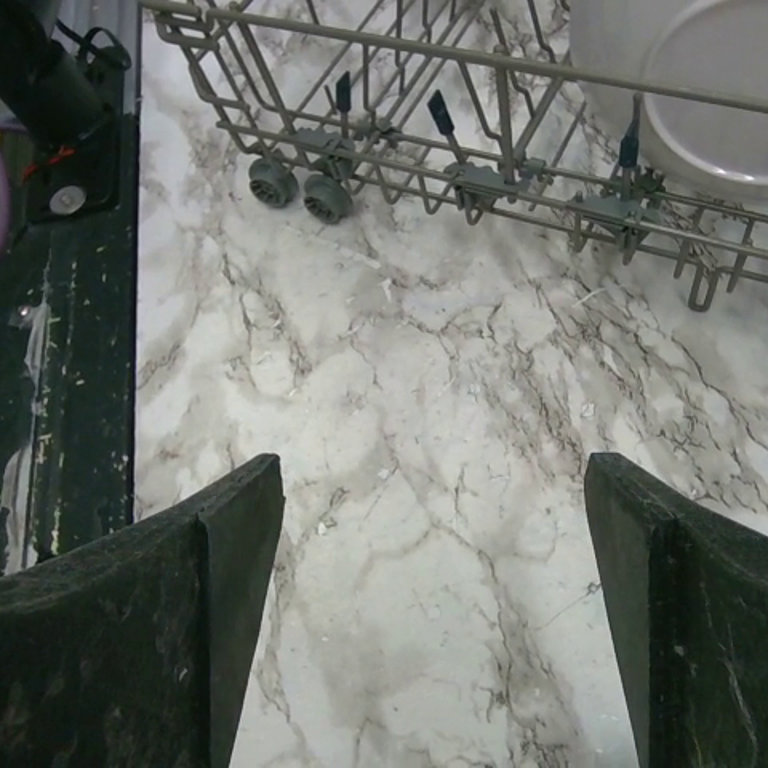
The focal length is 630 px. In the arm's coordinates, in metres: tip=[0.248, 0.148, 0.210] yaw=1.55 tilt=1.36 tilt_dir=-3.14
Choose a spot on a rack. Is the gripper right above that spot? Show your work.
Rack: pixel (394, 127)
Going straight down, the gripper lands at: (487, 600)
Error right in the image: about -0.055 m
Error up in the image: about 0.316 m
Image right, in the arm's axes = (cos(yaw), sin(yaw)) = (cos(1.55), sin(1.55)) = (0.021, 1.000)
Image up, in the arm's axes = (-sin(yaw), cos(yaw)) = (-1.000, 0.021)
Move = error right * image right + error up * image up = -0.055 * (0.021, 1.000) + 0.316 * (-1.000, 0.021) = (-0.317, -0.048) m
Target = tip + move = (0.248, 0.148) + (-0.317, -0.048) = (-0.069, 0.100) m
Length of the move = sqrt((-0.317)^2 + (-0.048)^2) = 0.321 m
Lined up (within 0.02 m)? 0.321 >= 0.02, so no
